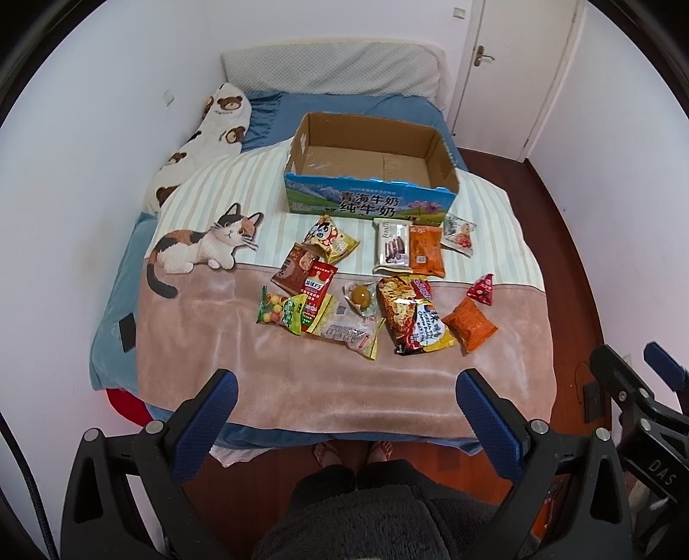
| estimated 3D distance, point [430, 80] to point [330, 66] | 66.4 centimeters |
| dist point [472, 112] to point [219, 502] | 287.8 centimeters |
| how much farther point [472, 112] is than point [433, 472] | 57.7 centimeters |
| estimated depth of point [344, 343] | 45.5 centimeters |
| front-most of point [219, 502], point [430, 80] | Point [219, 502] |
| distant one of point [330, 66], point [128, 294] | Point [330, 66] |
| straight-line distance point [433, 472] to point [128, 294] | 141.6 centimeters |
